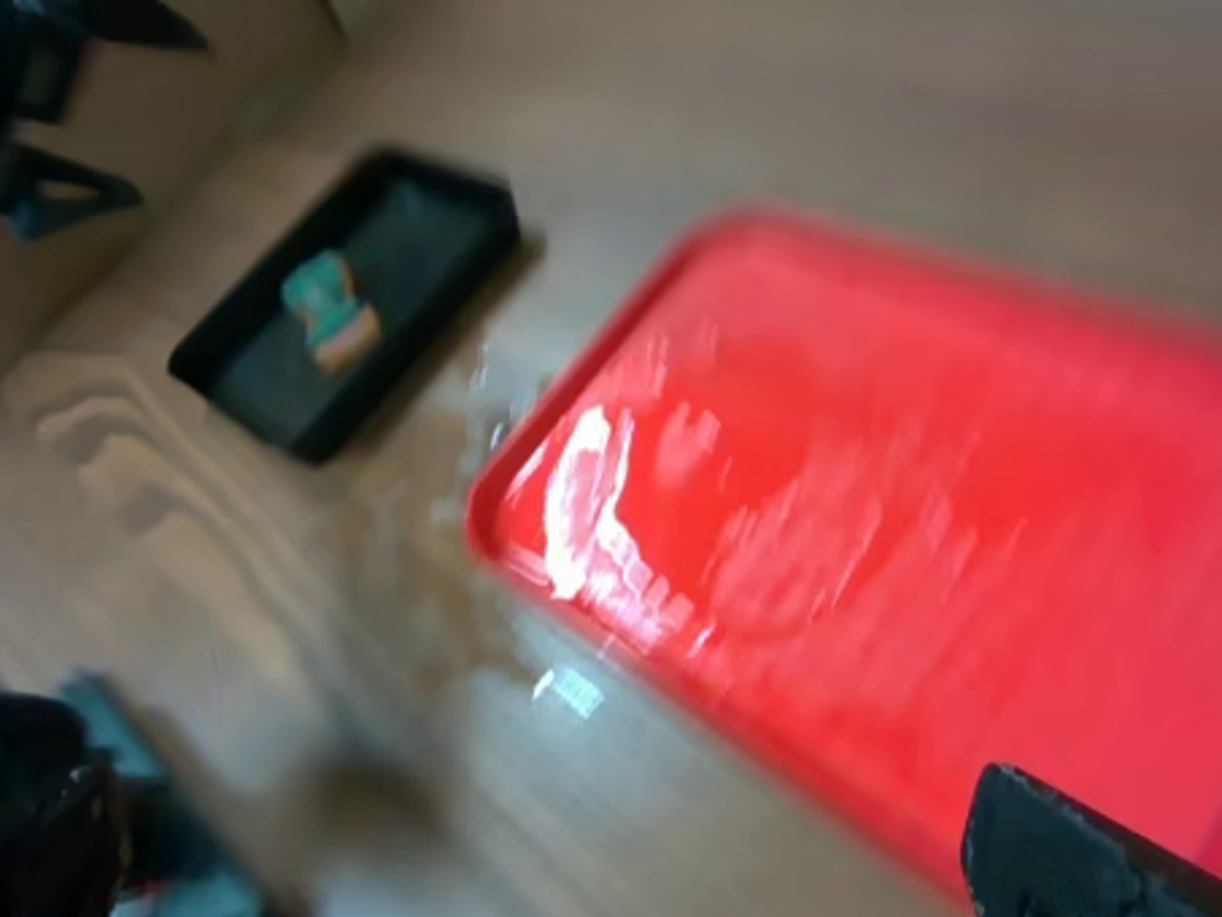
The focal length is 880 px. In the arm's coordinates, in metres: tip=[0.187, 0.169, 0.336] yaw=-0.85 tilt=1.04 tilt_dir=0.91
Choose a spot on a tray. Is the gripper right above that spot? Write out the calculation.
Tray: pixel (958, 565)
Where the gripper would land: below the picture
Error right in the picture ≈ 0.109 m
Error up in the picture ≈ 0.186 m
Picture right, in the arm's axes = (cos(yaw), sin(yaw)) = (cos(-0.85), sin(-0.85)) = (0.660, -0.751)
Picture up, in the arm's axes = (-sin(yaw), cos(yaw)) = (0.751, 0.660)
Move = error right · picture right + error up · picture up = 0.109 · (0.660, -0.751) + 0.186 · (0.751, 0.660) = (0.212, 0.041) m
New position = tip + move = (0.187, 0.169) + (0.212, 0.041) = (0.399, 0.210) m
Length of the move = √(0.212² + 0.041²) = 0.216 m
Lined up (within 0.02 m)? 0.216 ≥ 0.02, so no
